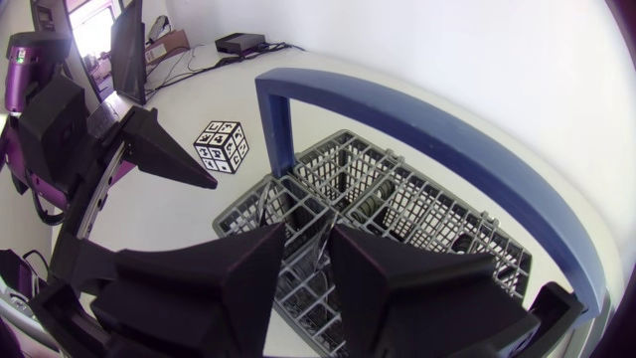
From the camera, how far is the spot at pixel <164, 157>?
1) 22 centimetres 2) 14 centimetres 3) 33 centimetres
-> 2)
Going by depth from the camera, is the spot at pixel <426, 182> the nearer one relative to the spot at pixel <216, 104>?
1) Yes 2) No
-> 1)
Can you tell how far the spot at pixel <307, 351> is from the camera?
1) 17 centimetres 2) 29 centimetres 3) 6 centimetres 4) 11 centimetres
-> 1)
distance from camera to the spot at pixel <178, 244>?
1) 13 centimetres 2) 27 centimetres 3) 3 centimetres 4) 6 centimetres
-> 2)
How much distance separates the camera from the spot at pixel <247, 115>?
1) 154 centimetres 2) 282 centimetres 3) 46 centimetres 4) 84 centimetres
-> 3)
